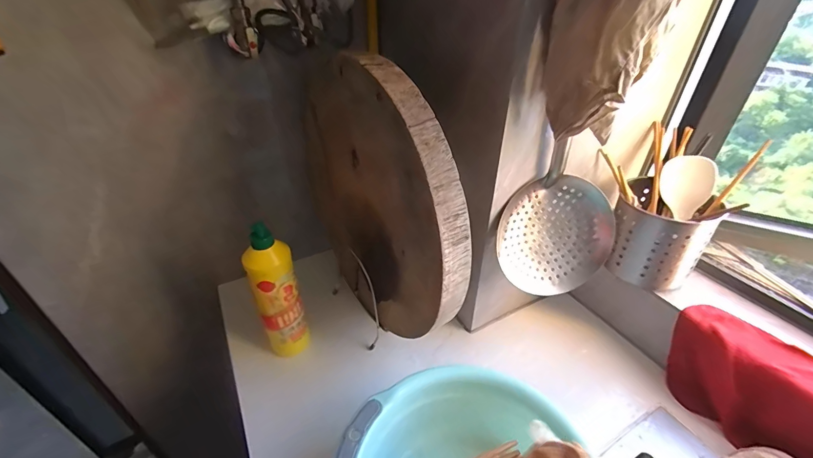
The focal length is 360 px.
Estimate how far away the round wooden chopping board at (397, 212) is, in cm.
48.1
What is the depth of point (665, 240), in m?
0.499
